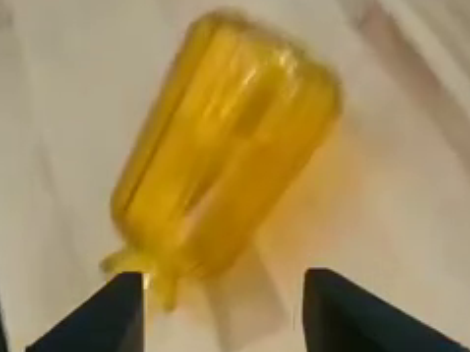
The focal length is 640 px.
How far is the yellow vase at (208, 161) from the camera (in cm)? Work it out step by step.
Actual span ≈ 5.8 cm
Edge pixels: (145, 123), (275, 202)
Span in the image = √((275 − 145)² + (202 − 123)²) = 152 px
Distance from the camera = focal length × actual span ÷ span in the image = 640 × 5.8 ÷ 152 = 24.4 cm
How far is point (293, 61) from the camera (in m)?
0.224
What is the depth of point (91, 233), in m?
0.308
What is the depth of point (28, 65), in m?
0.373
